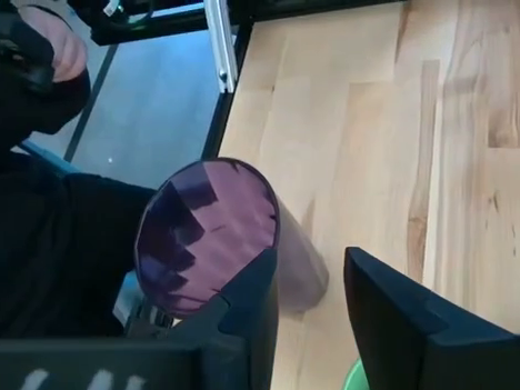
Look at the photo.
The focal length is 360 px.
fingertips to the purple tumbler at pixel (216, 218): 114 millimeters.
